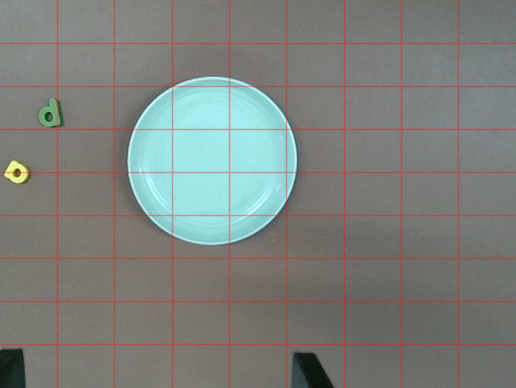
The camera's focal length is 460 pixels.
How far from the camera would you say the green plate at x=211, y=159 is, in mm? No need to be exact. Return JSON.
{"value_mm": 557}
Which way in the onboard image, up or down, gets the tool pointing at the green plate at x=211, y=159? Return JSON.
{"value": "up"}
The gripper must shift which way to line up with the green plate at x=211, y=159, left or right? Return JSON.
{"value": "right"}
